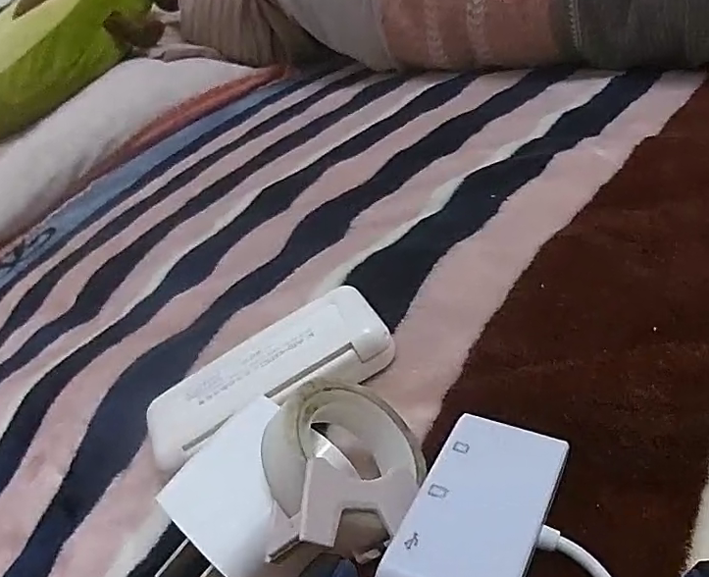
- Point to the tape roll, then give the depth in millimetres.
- x=337, y=453, 143 mm
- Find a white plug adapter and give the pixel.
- x=220, y=522
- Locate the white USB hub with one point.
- x=475, y=522
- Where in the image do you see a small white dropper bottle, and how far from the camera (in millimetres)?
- This image doesn't seem to have a small white dropper bottle in it.
